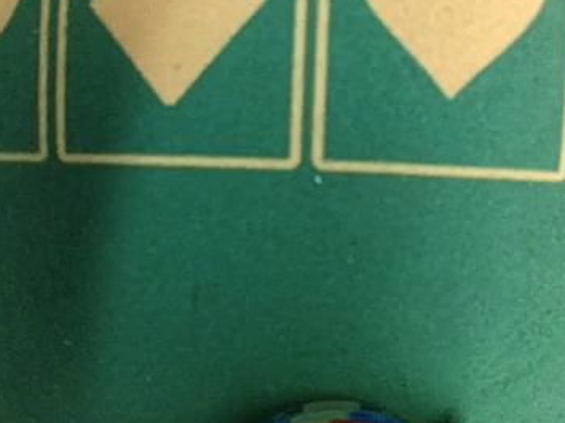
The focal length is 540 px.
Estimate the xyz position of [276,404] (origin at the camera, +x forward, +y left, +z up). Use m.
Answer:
(0.096, 0.001, -0.036)

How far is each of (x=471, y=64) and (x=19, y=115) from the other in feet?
0.257

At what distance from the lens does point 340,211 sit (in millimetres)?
86

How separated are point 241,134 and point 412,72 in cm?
2.9

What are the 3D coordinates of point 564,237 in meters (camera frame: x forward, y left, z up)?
(0.083, -0.048, -0.005)

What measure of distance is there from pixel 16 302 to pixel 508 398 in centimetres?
9.7

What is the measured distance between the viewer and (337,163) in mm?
85

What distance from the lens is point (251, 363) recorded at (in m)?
0.095

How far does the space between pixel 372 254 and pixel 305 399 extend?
0.031 m

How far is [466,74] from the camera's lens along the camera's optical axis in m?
0.079

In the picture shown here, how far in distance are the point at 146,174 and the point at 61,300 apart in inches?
1.22

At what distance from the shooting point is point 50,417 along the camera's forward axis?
0.103 meters

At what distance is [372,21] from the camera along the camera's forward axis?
0.079 metres

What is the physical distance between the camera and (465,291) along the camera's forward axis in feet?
0.286

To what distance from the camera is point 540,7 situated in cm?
7.5

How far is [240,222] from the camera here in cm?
8.9

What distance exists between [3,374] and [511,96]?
113mm

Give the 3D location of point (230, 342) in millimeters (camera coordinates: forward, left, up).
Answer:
(94, 9, -23)
